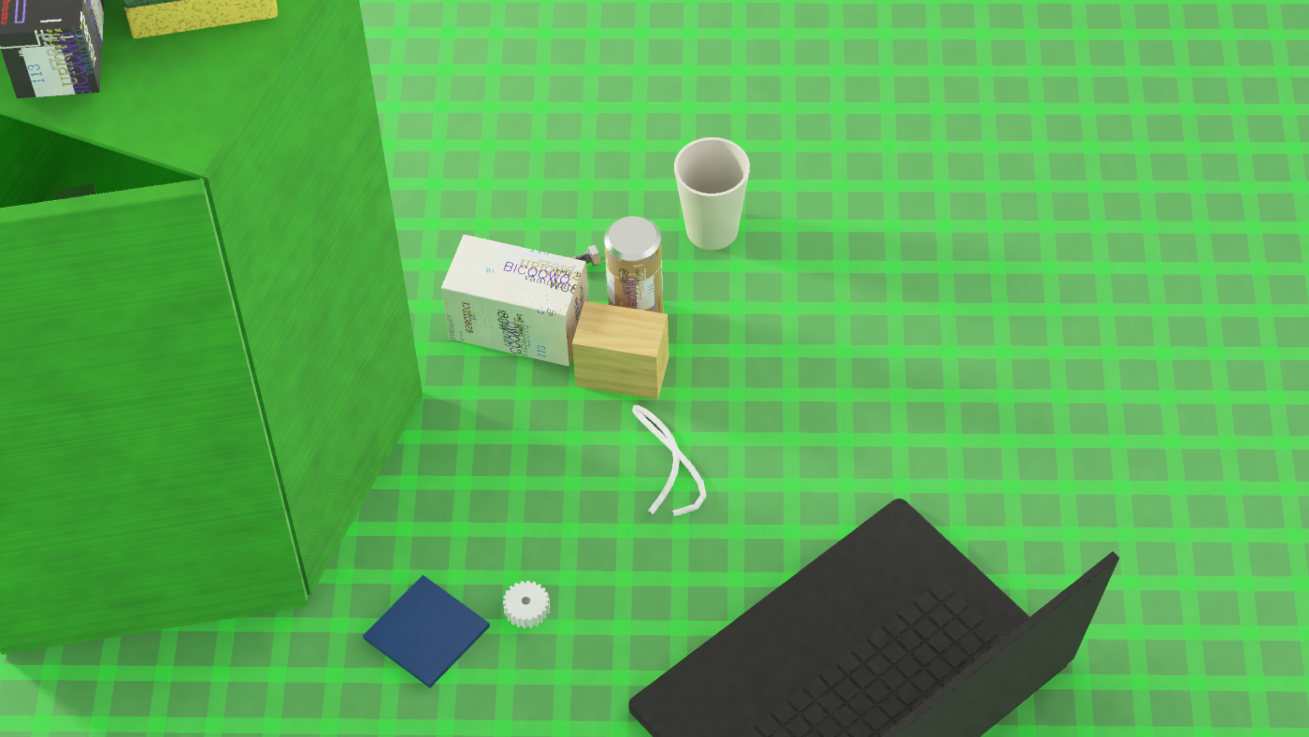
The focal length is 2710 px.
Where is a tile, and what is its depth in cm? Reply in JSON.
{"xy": [426, 630], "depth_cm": 243.8}
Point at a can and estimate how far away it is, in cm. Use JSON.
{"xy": [634, 264], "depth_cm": 252.2}
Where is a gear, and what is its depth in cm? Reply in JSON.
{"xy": [532, 601], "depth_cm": 244.4}
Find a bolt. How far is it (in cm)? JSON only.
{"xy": [590, 255], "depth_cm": 266.8}
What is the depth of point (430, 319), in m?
2.645
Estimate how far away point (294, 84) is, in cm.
207.4
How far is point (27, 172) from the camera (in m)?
2.308
